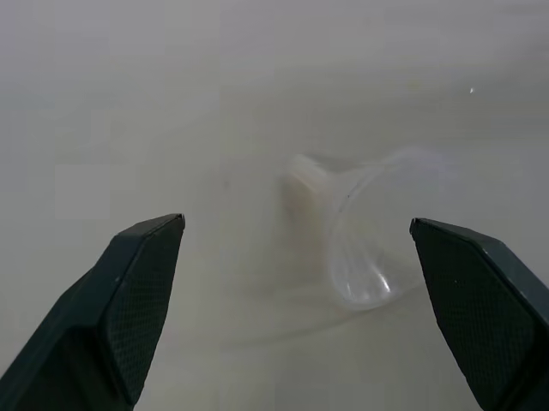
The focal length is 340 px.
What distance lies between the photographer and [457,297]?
0.252 feet

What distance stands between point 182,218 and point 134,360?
1.70 inches

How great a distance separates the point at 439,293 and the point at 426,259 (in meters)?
0.011

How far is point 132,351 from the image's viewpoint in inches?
2.55

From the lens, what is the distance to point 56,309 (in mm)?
58

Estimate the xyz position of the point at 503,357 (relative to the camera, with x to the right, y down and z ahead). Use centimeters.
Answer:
(4.3, 2.8, 6.3)

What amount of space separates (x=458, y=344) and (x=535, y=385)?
20mm

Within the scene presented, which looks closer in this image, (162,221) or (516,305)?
(516,305)

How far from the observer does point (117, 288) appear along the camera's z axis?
0.198 feet

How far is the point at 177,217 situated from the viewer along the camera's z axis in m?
0.097

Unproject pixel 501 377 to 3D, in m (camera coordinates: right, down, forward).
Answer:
(0.043, 0.032, 0.063)

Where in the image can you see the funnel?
(360, 235)

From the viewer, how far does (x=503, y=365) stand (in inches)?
2.46

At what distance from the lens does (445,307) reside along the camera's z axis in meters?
0.082

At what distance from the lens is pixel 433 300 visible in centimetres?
9.0
